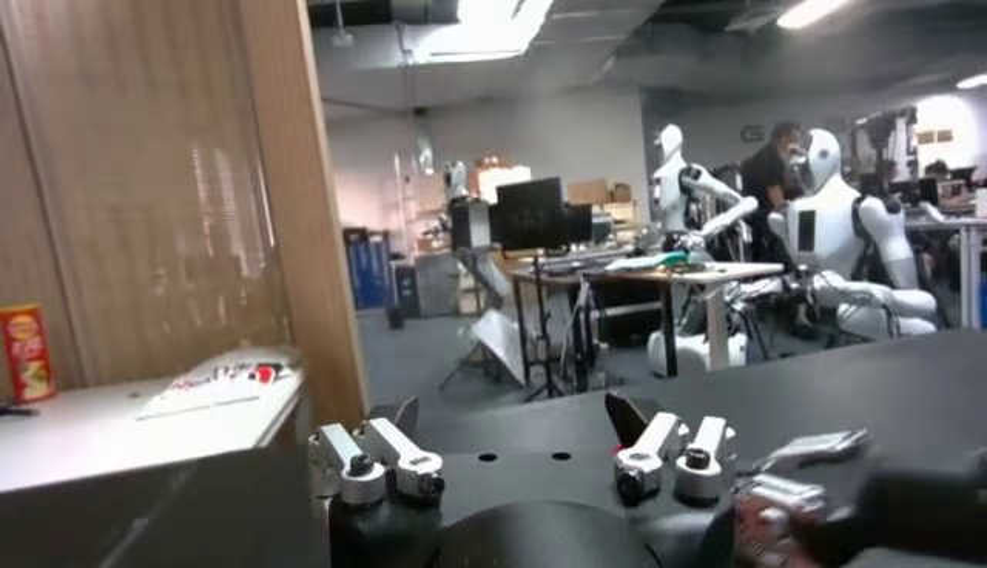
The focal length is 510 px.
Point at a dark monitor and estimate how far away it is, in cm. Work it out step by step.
Position in the image: (532, 219)
Endpoints: (497, 216), (565, 212)
Size in the image = sqrt((565 - 497)^2 + (216 - 212)^2) = 68 px
True size ≈ 33.0 cm
Depth = focal length * true size / size in the image = 510 * 33.0 / 68 = 247.5 cm
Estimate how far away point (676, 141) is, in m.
3.000
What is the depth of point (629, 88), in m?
6.950
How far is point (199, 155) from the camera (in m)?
1.331
